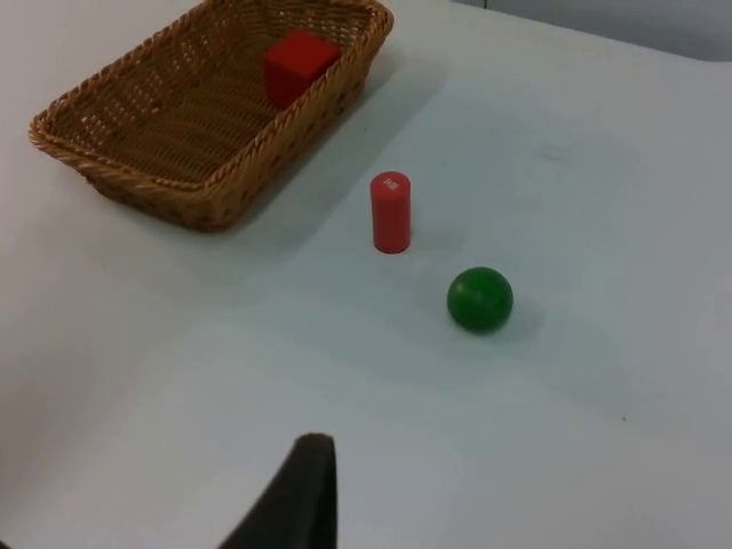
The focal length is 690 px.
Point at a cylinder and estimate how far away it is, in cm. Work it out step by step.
Pixel: (389, 213)
Edges: (390, 170), (390, 253)
Size in pixels = 253 - 170 = 83 px
Physical size ≈ 6.4 cm
Depth = focal length · physical size / size in pixels = 690 · 6.4 / 83 = 53.2 cm
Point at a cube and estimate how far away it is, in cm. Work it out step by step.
Pixel: (299, 64)
Edges: (266, 89), (320, 38)
Size in pixels = √((320 - 266)² + (89 - 38)²) = 74 px
Physical size ≈ 6.5 cm
Depth = focal length · physical size / size in pixels = 690 · 6.5 / 74 = 60.6 cm
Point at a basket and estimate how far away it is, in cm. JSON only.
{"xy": [173, 189], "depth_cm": 49.3}
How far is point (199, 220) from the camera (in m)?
0.536
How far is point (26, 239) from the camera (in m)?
0.564
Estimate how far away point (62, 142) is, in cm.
53.5
